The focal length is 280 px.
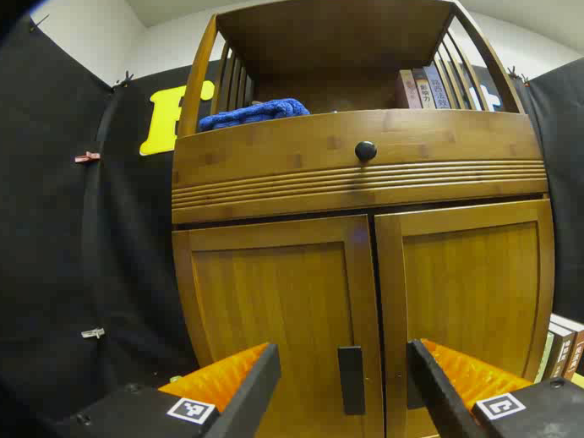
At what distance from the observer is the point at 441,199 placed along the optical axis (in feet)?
1.021

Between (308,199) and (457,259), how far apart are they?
217 mm

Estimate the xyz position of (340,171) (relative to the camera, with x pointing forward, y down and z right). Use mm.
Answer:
(338, -70, 61)

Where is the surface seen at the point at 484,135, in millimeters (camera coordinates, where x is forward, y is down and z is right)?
(303, -142, 274)

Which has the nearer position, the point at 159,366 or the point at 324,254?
the point at 324,254

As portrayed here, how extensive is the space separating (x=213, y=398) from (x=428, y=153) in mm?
367

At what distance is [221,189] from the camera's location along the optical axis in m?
0.361

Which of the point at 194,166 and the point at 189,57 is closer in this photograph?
the point at 194,166

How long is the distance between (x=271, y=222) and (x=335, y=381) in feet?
0.896

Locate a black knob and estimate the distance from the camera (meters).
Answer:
[365, 151], 0.319 meters

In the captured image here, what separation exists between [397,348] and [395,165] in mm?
283

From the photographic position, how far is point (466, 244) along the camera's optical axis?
30.1cm

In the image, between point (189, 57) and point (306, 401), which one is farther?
point (189, 57)

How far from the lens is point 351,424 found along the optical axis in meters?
0.311

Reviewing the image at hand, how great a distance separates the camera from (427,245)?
1.020 feet

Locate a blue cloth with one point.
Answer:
[253,113]

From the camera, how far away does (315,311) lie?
1.090 feet

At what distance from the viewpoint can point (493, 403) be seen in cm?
4.9

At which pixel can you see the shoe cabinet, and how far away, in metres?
[306, 308], 0.335 metres

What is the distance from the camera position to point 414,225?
0.315m
